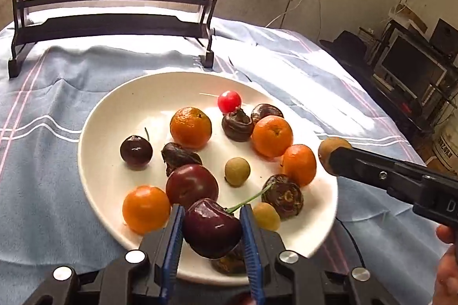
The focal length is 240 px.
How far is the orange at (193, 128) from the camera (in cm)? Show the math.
True size: about 4.3 cm
Edge pixels: (173, 116), (209, 139)
Size in the image = sqrt((209 - 173)^2 + (139 - 116)^2) = 43 px
Distance from the camera = focal length * true size / size in the image = 240 * 4.3 / 43 = 24.0 cm
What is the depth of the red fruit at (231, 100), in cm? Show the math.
True size: about 3.0 cm
Edge pixels: (219, 108), (239, 95)
Size in the image = sqrt((239 - 219)^2 + (108 - 95)^2) = 24 px
Distance from the camera = focal length * true size / size in the image = 240 * 3.0 / 24 = 30.0 cm
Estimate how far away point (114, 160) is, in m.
0.209
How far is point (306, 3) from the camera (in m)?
1.078
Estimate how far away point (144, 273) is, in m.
0.073
